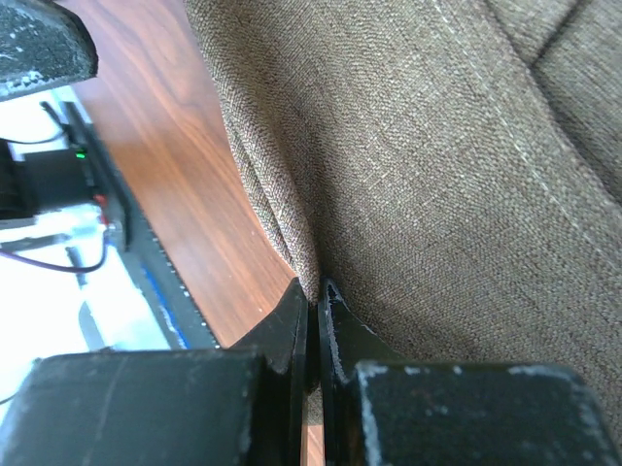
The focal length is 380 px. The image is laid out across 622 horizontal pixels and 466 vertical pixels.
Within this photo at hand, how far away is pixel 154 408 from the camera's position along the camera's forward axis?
0.031 meters

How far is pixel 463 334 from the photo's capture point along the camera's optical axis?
4.62 inches

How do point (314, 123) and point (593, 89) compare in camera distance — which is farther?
point (314, 123)

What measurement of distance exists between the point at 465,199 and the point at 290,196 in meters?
0.056

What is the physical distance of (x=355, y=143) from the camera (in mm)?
129

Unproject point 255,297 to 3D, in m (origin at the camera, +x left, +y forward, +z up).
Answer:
(0.038, 0.228, -0.035)

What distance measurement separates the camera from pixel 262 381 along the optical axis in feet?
0.132

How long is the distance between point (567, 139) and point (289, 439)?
0.085 metres

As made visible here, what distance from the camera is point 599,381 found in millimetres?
92

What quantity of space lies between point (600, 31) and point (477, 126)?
0.030 meters

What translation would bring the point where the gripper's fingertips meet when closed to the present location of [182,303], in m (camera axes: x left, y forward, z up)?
(0.118, 0.183, -0.038)

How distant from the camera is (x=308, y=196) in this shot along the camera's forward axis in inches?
5.69

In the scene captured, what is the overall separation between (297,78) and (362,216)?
0.056 meters

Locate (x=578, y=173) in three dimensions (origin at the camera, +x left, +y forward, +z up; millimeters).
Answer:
(-58, 84, 15)

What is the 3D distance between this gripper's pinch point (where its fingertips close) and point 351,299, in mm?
16

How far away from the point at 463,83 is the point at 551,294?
59 millimetres

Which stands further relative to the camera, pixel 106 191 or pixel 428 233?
pixel 106 191

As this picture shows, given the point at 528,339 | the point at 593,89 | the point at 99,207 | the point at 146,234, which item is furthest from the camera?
the point at 99,207

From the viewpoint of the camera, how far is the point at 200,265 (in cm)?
28.1

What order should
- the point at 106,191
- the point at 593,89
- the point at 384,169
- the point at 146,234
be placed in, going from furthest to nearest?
the point at 106,191 > the point at 146,234 > the point at 384,169 > the point at 593,89

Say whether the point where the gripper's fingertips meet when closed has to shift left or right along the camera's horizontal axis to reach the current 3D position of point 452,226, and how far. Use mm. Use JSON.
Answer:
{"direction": "right", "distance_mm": 40}

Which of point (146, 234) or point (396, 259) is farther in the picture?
point (146, 234)

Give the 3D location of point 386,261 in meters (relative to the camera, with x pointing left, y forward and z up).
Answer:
(-0.023, 0.130, -0.008)

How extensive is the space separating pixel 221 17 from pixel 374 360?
14.6 cm

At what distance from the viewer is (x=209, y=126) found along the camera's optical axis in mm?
213

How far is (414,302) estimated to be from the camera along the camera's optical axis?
126 mm

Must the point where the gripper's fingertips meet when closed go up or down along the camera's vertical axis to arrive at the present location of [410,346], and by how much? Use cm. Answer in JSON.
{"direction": "down", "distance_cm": 2.0}
